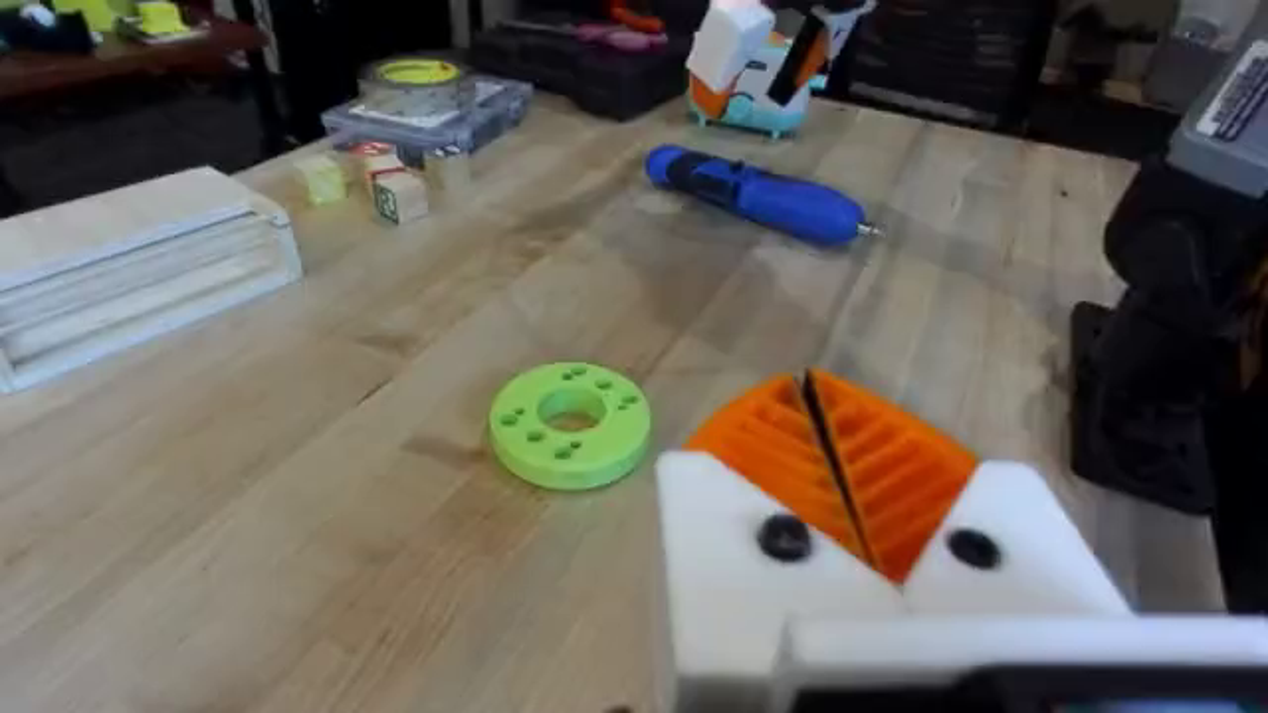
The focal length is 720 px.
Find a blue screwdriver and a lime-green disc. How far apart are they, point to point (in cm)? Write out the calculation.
Blue screwdriver: pixel (795, 206), depth ≈ 59.2 cm
Lime-green disc: pixel (569, 416), depth ≈ 41.4 cm
Offset in the image plane ≈ 23.4 cm
Depth offset = 59.2 - 41.4 = 17.8 cm
Distance = √(offset in the image plane² + depth offset²) = √(23.4² + 17.8²) = 29.4 cm
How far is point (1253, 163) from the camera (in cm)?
33.4
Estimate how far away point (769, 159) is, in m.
0.755
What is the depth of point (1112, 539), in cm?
37.1
